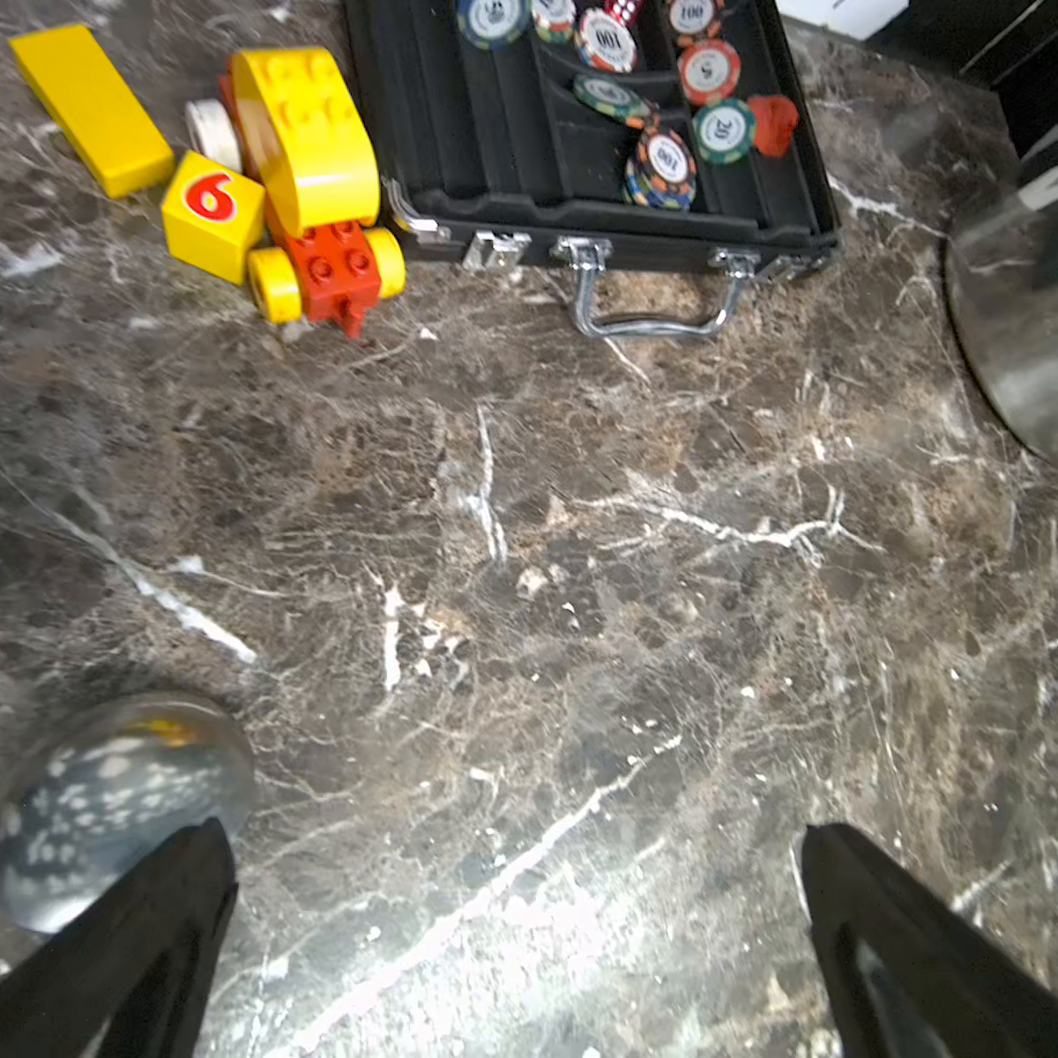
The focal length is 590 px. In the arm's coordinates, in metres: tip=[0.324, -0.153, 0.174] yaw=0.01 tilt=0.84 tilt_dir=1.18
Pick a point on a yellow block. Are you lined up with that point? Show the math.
Yellow block: at (84, 93)
Going straight down, the gripper lands at: (355, 760)
Offset right in the image ≈ -0.126 m
Offset up in the image ≈ 0.235 m
Image right, in the arm's axes = (cos(yaw), sin(yaw)) = (cos(0.01), sin(0.01)) = (1.000, 0.010)
Image up, in the arm's axes = (-sin(yaw), cos(yaw)) = (-0.010, 1.000)
Move = offset right × image right + offset up × image up = -0.126 × (1.000, 0.010) + 0.235 × (-0.010, 1.000) = (-0.128, 0.234) m
Goal = tip + move = (0.324, -0.153) + (-0.128, 0.234) = (0.196, 0.081) m
Length of the move = √((-0.128)² + 0.234²) = 0.267 m
Lined up (within 0.02 m)? 0.267 ≥ 0.02, so no
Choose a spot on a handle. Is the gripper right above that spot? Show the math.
Handle: at (584, 251)
Going straight down, the gripper lands at: (355, 760)
Offset right in the image ≈ 0.088 m
Offset up in the image ≈ 0.221 m
Image right, in the arm's axes = (cos(yaw), sin(yaw)) = (cos(0.01), sin(0.01)) = (1.000, 0.010)
Image up, in the arm's axes = (-sin(yaw), cos(yaw)) = (-0.010, 1.000)
Move = offset right × image right + offset up × image up = 0.088 × (1.000, 0.010) + 0.221 × (-0.010, 1.000) = (0.086, 0.222) m
Goal = tip + move = (0.324, -0.153) + (0.086, 0.222) = (0.410, 0.069) m
Length of the move = √(0.086² + 0.222²) = 0.238 m
Lined up (within 0.02 m)? 0.238 ≥ 0.02, so no
